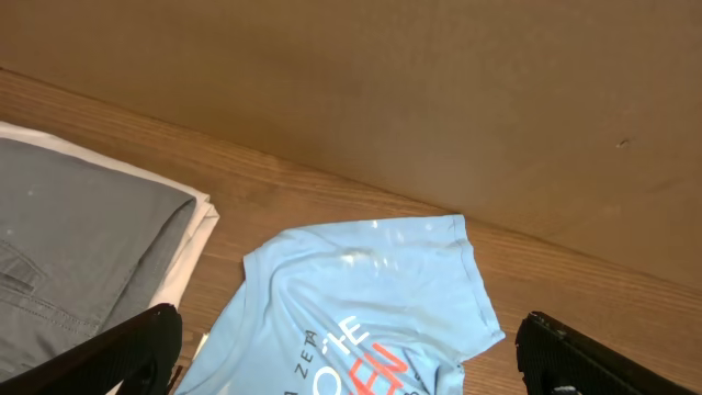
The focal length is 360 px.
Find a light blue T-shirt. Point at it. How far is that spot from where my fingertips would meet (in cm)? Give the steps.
Where the fingertips would meet: at (349, 324), depth ~ 9.5 cm
Light blue T-shirt: at (357, 316), depth ~ 44.2 cm
Forward = object depth - fingertip depth = 44.2 - 9.5 = 34.7 cm
Right of the fingertips ~ 0.6 cm
Down from the fingertips ~ 11.3 cm
Total distance = sqrt(forward**2 + right**2 + down**2) = sqrt(34.7**2 + 0.6**2 + 11.3**2) = 36.5 cm
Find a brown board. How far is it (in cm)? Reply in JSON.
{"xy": [508, 109], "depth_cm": 34.5}
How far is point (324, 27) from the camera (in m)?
0.307
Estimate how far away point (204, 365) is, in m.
0.378
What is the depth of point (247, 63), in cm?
36.4
